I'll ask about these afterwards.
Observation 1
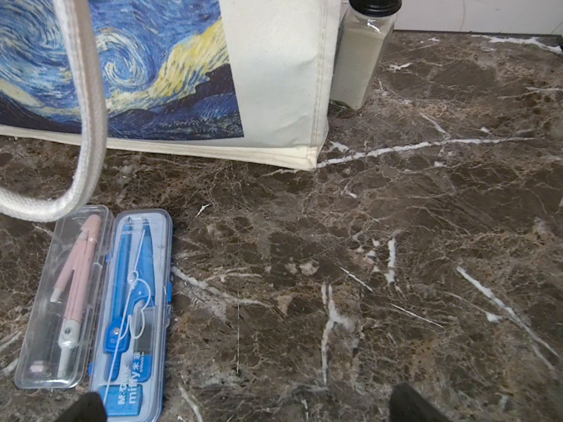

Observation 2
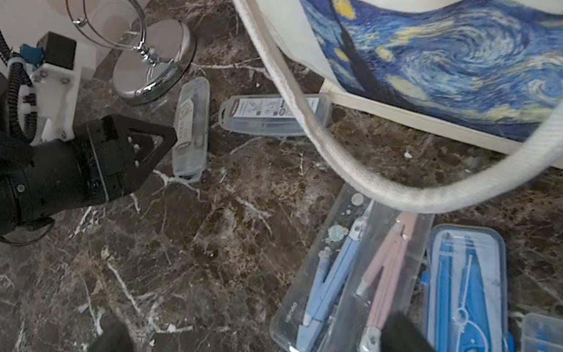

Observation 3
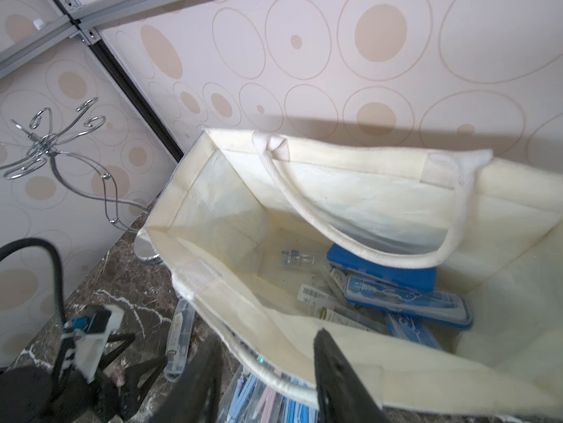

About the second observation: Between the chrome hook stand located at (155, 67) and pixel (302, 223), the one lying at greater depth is the chrome hook stand located at (155, 67).
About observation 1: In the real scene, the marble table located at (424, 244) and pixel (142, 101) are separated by 25.5 cm, point to point.
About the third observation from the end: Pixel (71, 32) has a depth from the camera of 11.4 cm.
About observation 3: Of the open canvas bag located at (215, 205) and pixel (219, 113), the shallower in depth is the open canvas bag located at (215, 205).
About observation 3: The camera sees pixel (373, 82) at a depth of 32.5 cm.
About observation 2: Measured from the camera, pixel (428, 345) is 9.0 cm away.
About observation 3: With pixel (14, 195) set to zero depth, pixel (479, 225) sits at -28.5 cm.
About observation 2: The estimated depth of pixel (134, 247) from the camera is 48.0 cm.
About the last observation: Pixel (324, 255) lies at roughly 45.5 cm from the camera.
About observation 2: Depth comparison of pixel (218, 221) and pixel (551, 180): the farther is pixel (218, 221).
